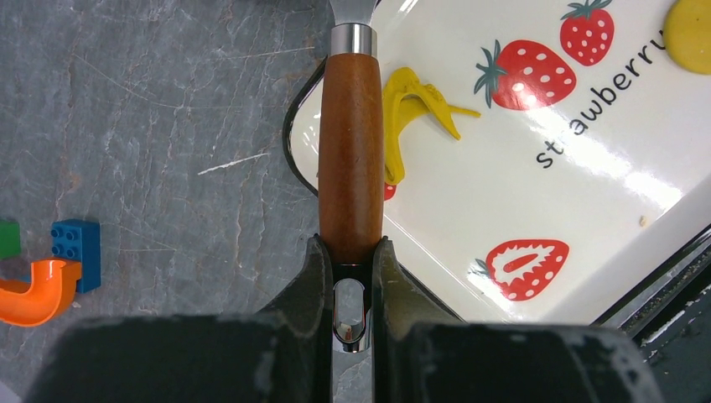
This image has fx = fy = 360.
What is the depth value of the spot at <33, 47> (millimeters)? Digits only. 325
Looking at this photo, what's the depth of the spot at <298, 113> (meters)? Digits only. 0.269
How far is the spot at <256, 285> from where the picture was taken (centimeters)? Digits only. 31.7
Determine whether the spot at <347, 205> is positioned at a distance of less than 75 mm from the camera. no
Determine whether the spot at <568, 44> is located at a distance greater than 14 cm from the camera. yes
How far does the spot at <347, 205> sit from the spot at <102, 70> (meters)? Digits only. 0.311
